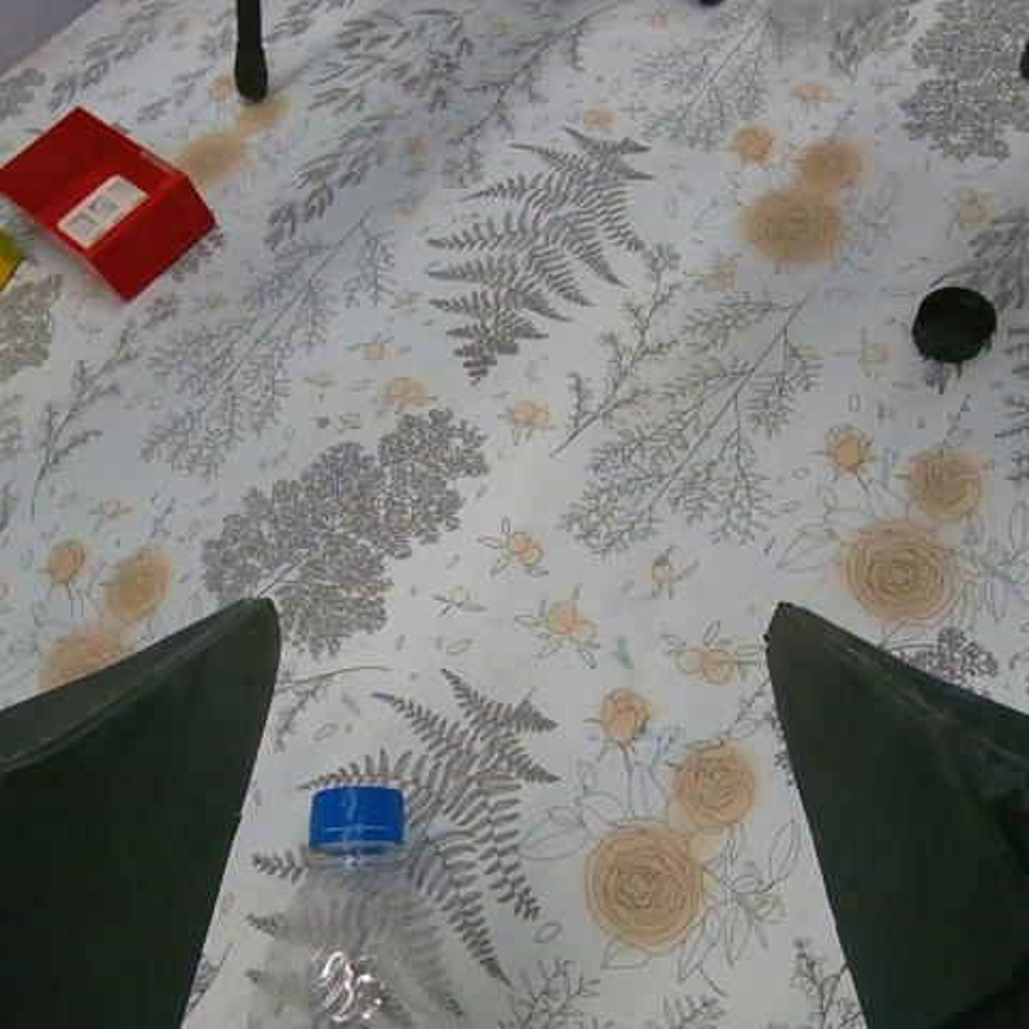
> How wide is the blue cap at (346, 813), so I know how far to open the claw? No need to be exact.
About 17 mm
> I want to know how far the black cap at (957, 320) is from the blue cap at (346, 813). No need to be exact.
About 300 mm
> Please work out how wide the black cap at (957, 320) is. No need to be exact.
About 30 mm
> Please tell me the depth of the black cap at (957, 320) as seen from the camera. No need to be exact.
About 341 mm
> how long is the thing, the blue cap at (346, 813)
No need to be exact.
About 29 mm
